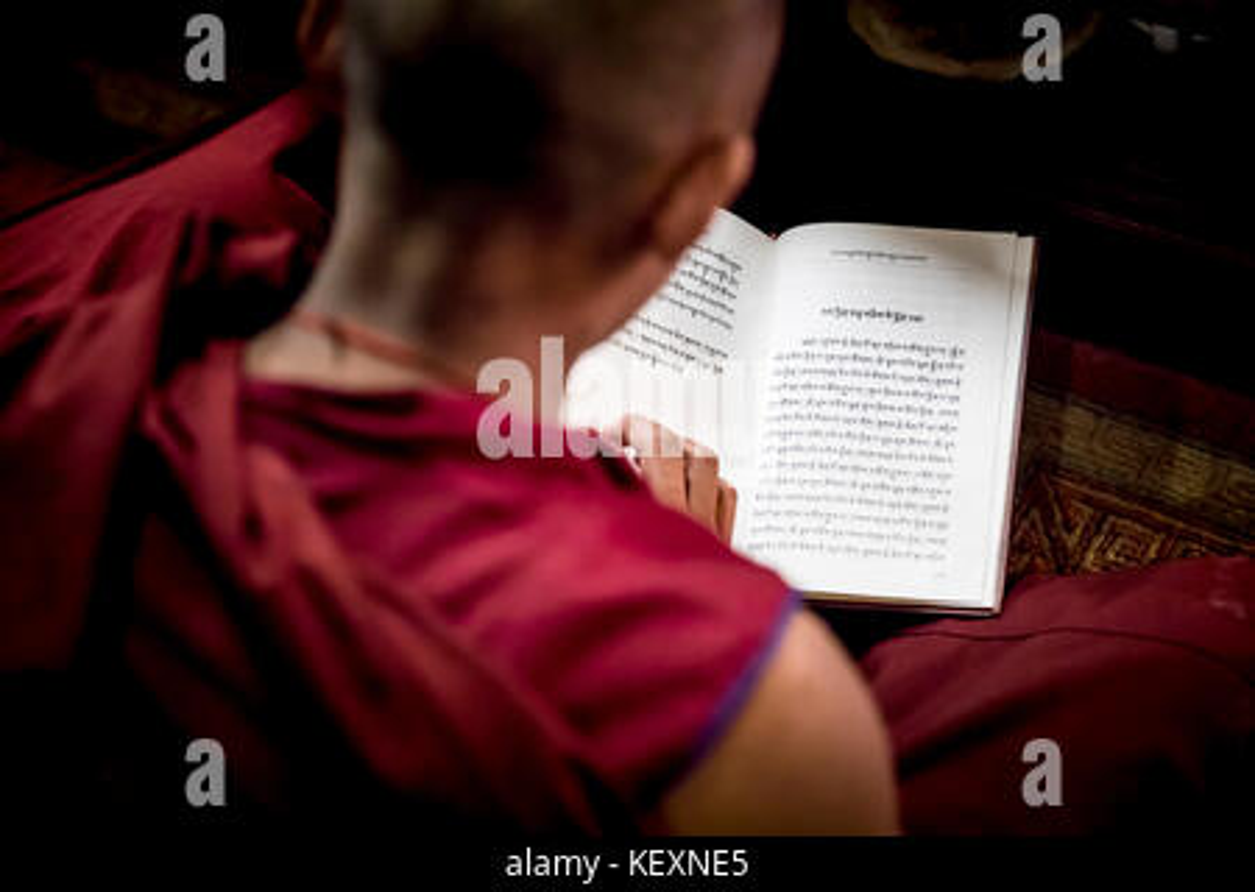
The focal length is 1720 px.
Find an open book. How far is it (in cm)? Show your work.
Position in the image: (840, 397)
Edges: (662, 291), (1008, 503)
Span in pixels = √((1008 - 662)² + (503 - 291)²) = 406 px
True span ≈ 22.0 cm
Distance = focal length · true span / span in pixels = 1720 · 22.0 / 406 = 93.2 cm
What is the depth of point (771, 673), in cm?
66.7
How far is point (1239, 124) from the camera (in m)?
0.906
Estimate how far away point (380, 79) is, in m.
0.665
